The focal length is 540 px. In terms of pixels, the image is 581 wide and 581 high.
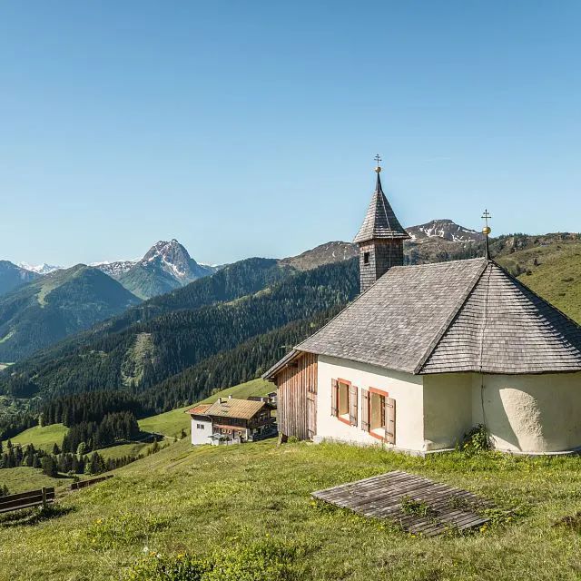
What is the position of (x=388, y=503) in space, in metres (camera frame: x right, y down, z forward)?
(2.68, 5.80, 14.66)

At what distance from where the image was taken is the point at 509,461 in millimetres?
21531

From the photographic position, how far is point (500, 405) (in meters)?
22.8

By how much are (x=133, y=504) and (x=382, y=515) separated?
393 inches

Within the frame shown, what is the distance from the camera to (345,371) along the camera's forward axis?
1166 inches

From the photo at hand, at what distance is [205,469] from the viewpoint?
2705 centimetres

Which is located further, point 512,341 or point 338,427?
point 338,427

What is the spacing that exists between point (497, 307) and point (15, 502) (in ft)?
71.9

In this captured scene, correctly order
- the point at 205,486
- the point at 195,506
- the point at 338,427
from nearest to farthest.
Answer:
the point at 195,506
the point at 205,486
the point at 338,427

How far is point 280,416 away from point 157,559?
28006 mm

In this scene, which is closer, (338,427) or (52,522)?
(52,522)

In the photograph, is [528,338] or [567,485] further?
[528,338]

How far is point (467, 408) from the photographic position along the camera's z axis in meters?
23.7

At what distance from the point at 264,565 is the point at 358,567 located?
1.85 metres

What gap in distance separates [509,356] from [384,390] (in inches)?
236

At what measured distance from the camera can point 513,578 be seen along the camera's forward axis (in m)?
9.41

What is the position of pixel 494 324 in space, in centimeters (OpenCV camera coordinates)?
(920, 154, 2428)

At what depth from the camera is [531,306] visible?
24859 mm

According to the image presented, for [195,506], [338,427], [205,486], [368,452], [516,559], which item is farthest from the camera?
[338,427]

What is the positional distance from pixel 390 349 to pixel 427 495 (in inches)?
448

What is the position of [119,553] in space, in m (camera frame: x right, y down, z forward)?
(-4.13, 6.35, 12.99)

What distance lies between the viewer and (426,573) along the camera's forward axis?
993cm

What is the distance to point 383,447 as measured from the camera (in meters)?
25.3
